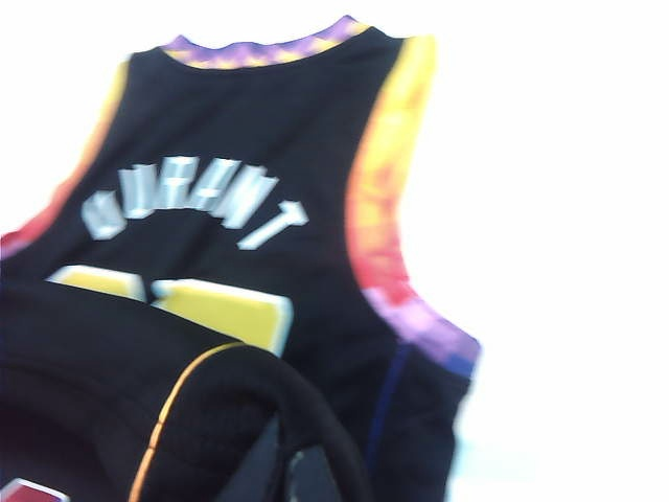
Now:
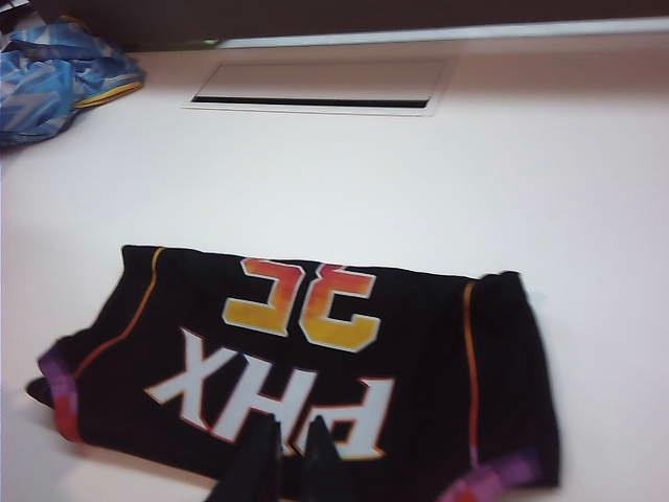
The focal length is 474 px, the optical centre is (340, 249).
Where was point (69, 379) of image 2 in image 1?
out of view
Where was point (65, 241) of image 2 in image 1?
out of view
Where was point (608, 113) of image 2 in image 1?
out of view
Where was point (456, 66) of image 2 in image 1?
out of view
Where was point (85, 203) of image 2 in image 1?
out of view
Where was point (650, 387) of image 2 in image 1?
out of view
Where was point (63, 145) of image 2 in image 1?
out of view
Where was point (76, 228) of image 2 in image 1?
out of view
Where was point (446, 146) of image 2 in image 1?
out of view
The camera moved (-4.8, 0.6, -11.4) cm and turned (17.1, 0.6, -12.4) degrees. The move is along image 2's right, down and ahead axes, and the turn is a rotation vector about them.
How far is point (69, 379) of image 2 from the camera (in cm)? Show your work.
Match in image 1: out of view, so can't triangulate
Depth by eye ≈ 42.2 cm
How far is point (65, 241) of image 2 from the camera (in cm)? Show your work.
Match in image 1: out of view, so can't triangulate
Depth by eye ≈ 60.0 cm
